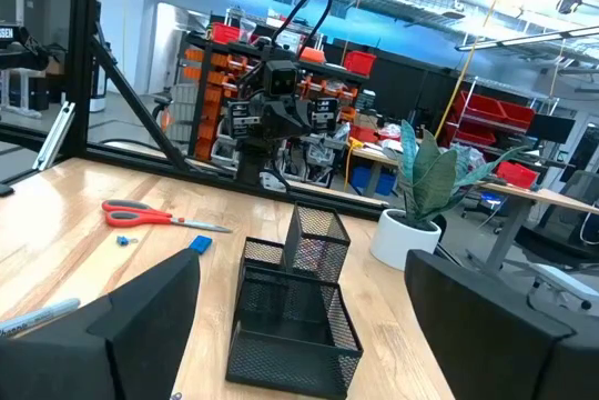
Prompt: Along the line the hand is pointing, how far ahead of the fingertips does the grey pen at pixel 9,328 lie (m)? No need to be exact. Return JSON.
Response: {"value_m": 0.13}

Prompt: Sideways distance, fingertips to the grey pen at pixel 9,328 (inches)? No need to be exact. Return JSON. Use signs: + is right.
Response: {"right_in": -8}

